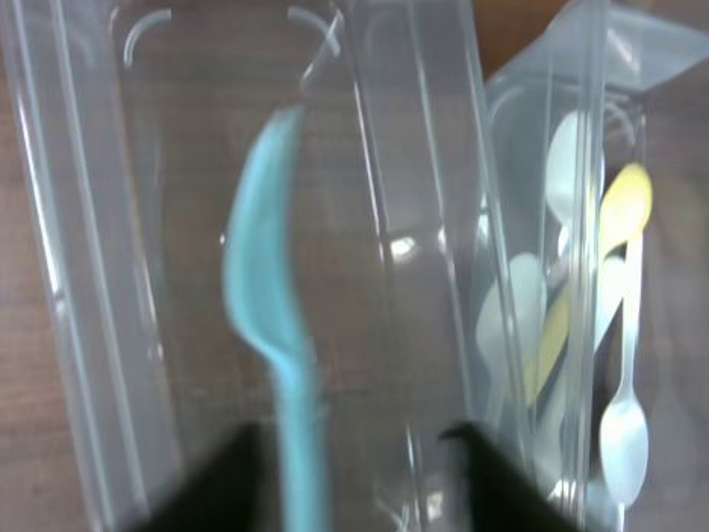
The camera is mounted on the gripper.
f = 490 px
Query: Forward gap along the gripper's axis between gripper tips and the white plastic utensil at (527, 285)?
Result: 16.4 cm forward.
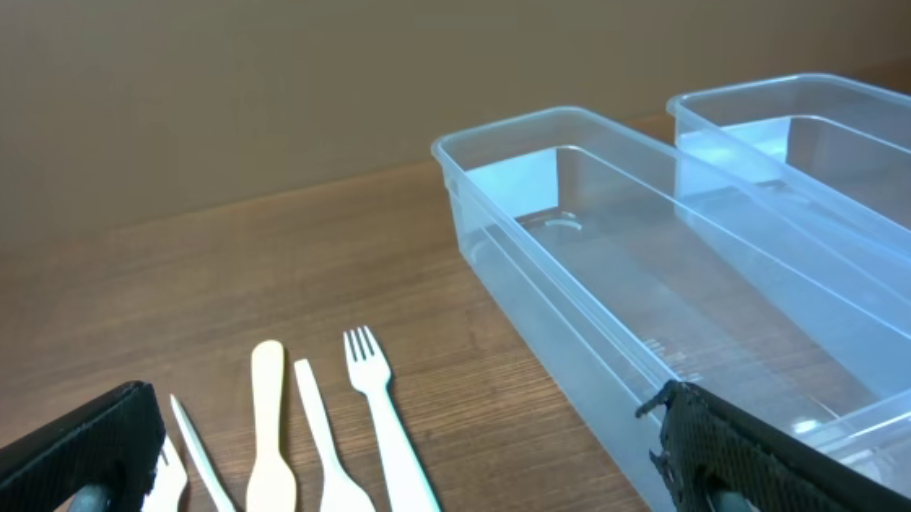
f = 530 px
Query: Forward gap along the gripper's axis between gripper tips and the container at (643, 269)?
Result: 27.1 cm forward.
